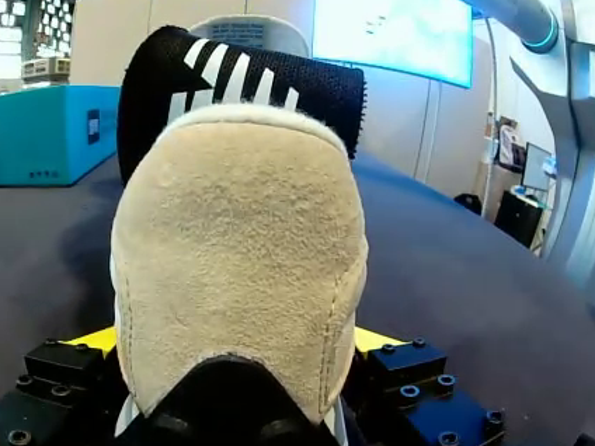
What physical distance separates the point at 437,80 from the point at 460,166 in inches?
50.54

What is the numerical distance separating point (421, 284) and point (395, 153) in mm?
2353

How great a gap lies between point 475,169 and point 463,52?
1.489 metres

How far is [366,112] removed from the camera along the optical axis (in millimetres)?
2196

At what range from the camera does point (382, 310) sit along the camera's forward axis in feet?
0.651

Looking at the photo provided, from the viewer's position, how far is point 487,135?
250.7cm

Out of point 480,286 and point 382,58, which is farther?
point 382,58

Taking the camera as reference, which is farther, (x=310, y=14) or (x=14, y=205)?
(x=310, y=14)

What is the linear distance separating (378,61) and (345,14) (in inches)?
14.28

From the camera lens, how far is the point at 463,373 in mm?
146

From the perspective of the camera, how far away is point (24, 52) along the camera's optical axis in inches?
123.95

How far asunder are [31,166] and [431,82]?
8.863 ft

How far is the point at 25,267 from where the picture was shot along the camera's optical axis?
153mm

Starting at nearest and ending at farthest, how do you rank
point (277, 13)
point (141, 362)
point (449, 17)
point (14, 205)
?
point (141, 362) → point (14, 205) → point (449, 17) → point (277, 13)

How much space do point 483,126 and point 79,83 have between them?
3.842 m

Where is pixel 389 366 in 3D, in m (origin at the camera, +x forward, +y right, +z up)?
(0.072, 0.027, -0.038)

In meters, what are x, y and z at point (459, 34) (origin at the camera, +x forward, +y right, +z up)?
(1.390, 1.099, 1.137)

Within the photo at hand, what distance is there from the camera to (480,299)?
22.3 centimetres

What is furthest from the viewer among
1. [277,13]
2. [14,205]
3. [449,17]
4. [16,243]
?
[277,13]

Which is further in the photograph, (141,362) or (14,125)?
(14,125)

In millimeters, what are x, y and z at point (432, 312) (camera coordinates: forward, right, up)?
(202, 105, -66)

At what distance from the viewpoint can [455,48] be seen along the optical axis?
1436 millimetres

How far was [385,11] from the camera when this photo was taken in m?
1.457
